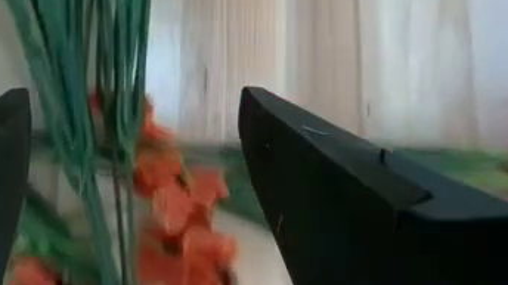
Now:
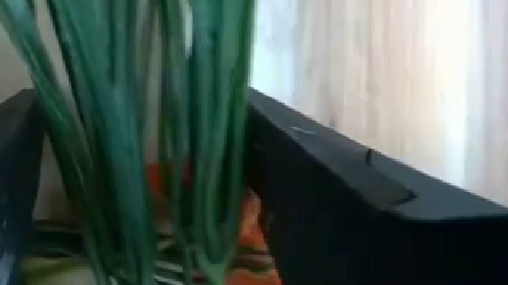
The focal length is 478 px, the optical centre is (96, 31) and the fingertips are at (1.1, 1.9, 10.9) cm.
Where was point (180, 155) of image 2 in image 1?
[110, 88]
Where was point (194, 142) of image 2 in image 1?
[117, 80]
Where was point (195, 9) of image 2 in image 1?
out of view
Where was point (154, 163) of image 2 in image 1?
[95, 87]
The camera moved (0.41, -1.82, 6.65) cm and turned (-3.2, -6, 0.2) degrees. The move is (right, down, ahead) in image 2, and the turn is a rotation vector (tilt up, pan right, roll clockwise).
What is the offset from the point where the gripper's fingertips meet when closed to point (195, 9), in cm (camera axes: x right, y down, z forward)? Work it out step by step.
Match in image 1: out of view, so can't triangulate
Estimated depth ≈ 9.8 cm
Right of the camera = (x − centre x) × depth / focal length = (195 − 96) × 9.8 / 478 = 2.0 cm
Down from the camera = (y − centre y) × depth / focal length = (9 − 31) × 9.8 / 478 = -0.5 cm
Offset = (right, down, depth) − fingertips = (2.0, -0.5, 9.8) − (1.1, 1.9, 10.9) = (0.9, -2.4, -1.1) cm
Between the fingers? no
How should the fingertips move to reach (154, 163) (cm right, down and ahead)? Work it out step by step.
Match in image 1: (95, 87)
Lens distortion: small
Without the rotation = (95, 87) rotated by (3.2, 6, -0.2) degrees = (145, 60)
Shift in y = 60 − 163 = -103 px
Pixels from centre = 60 − 31 = 29 px
Depth = (focal length × move down − pixels from centre × move ahead) / shift = (478 × (-1.82) − 29 × 6.65) / (-103) = (-869.96 − 192.85) / (-103) = -1062.81 / (-103) = 10.3 cm
Right of the camera = (x − centre x) × depth / focal length = (154 − 96) × 10.3 / 478 = 1.2 cm
Down from the camera = (y − centre y) × depth / focal length = (163 − 31) × 10.3 / 478 = 2.8 cm
Offset = (right, down, depth) − fingertips = (1.2, 2.8, 10.3) − (1.1, 1.9, 10.9) = (0.1, 0.9, -0.6) cm
Between the fingers? yes
